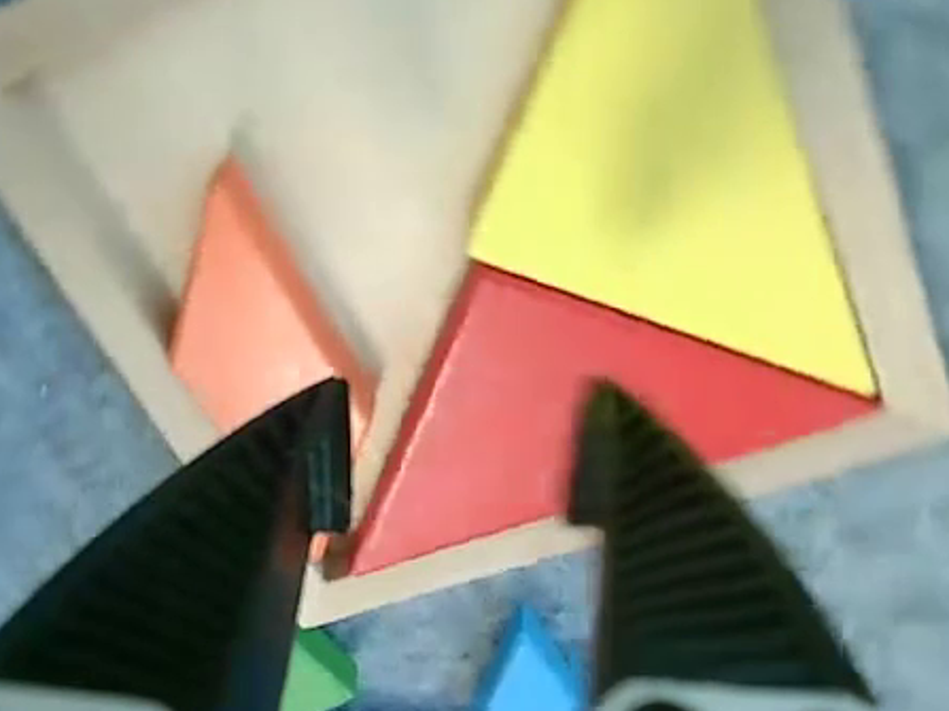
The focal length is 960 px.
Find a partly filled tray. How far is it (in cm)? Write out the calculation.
Position in the image: (1, 73)
Edges: (58, 286), (857, 52)
Size in pixels = √((857 − 58)² + (286 − 52)²) = 833 px
Real size ≈ 12.1 cm
Distance = focal length × real size ÷ size in pixels = 960 × 12.1 ÷ 833 = 13.9 cm
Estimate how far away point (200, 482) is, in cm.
10.2
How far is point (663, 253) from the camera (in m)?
0.139
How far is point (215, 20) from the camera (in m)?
0.137
